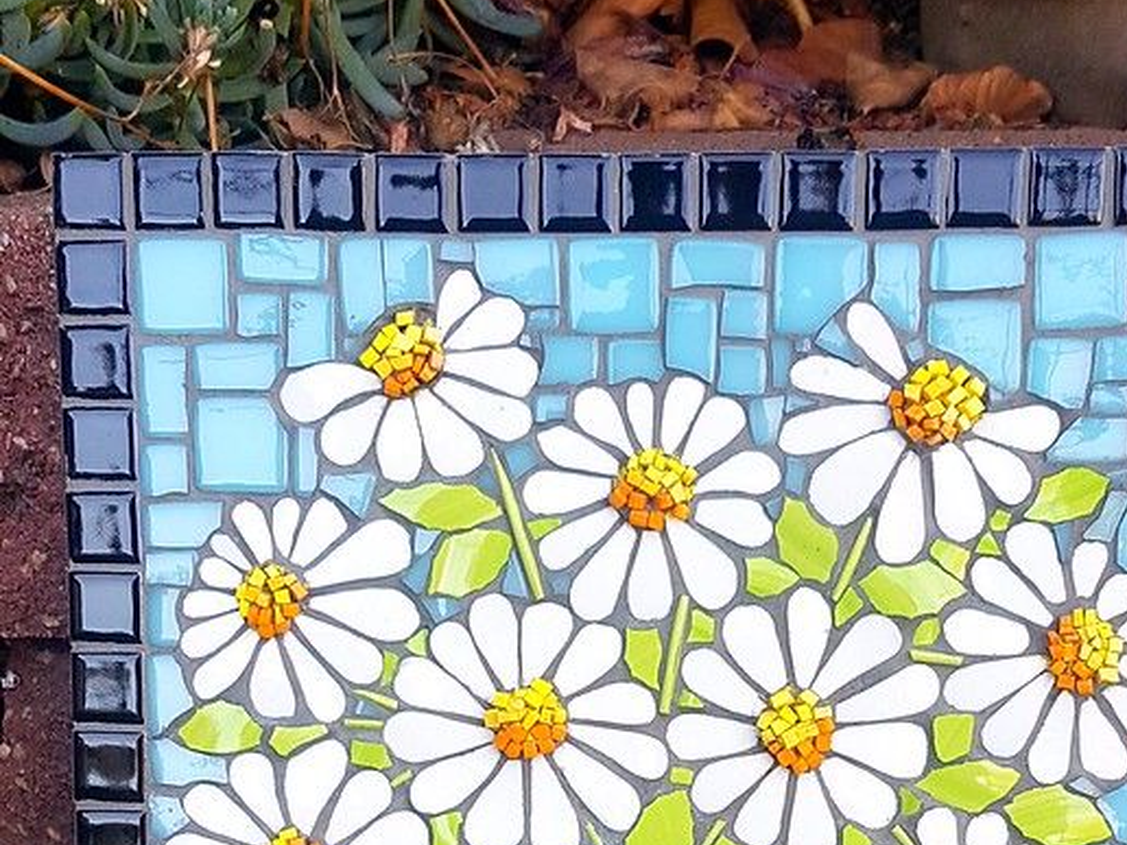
How far apart, point to point, are the square mosaic tile picture @ <667, 686> and the fallen leaf @ <988, 99>? Measure in cm. 28.2
delta depth the fallen leaf @ <988, 99> vs the square mosaic tile picture @ <667, 686>? Measure in cm. 15.8
Okay, pixel <55, 62> versus pixel <136, 315>: which one's closer to the camera? pixel <136, 315>
What is the depth value of pixel <962, 254>? Measure in cm. 77.4
Please report the distance between the lens and pixel <627, 385>. Measure in cm. 78.2
Determine the distance from pixel <962, 254> to pixel <136, 315>. Measure in cm. 23.4
